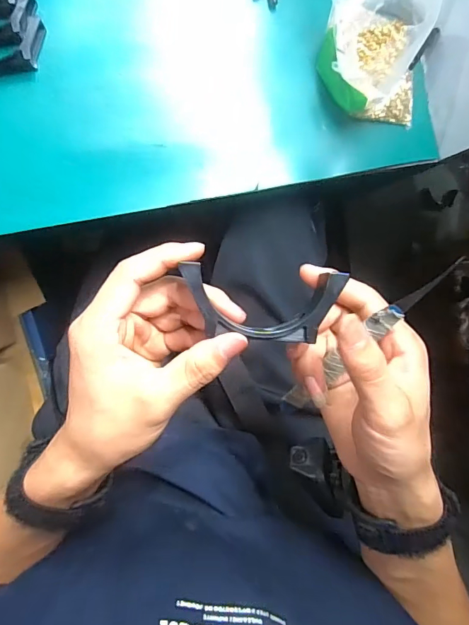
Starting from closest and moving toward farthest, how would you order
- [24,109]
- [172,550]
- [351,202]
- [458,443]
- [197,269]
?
[197,269] → [172,550] → [24,109] → [351,202] → [458,443]

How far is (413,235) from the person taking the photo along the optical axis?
101.3 cm

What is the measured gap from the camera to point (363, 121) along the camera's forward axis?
43.2 cm

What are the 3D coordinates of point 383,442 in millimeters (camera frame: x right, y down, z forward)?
(80, 68, 227)

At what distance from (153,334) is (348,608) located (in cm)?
23.3

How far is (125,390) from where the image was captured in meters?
0.220

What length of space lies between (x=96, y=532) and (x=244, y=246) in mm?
309

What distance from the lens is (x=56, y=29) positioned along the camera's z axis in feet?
1.233

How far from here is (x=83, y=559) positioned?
0.312 meters

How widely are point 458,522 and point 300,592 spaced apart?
40.43 inches

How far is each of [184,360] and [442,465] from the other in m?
1.128

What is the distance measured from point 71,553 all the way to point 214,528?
0.110 meters

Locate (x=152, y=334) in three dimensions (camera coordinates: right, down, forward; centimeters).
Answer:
(-5.2, 1.3, 26.0)

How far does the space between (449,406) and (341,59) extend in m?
0.993

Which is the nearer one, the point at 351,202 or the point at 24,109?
the point at 24,109

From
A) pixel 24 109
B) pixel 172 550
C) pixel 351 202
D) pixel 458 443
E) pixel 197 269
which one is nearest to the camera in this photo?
pixel 197 269

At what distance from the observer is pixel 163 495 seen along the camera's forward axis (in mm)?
401

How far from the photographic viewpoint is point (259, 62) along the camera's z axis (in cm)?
41.2

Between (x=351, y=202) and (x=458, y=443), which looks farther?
(x=458, y=443)

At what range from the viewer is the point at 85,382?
0.732ft

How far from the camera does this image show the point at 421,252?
3.363 feet

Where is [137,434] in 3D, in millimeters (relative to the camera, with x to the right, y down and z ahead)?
(-52, 65, 228)

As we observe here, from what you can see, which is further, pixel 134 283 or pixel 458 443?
pixel 458 443
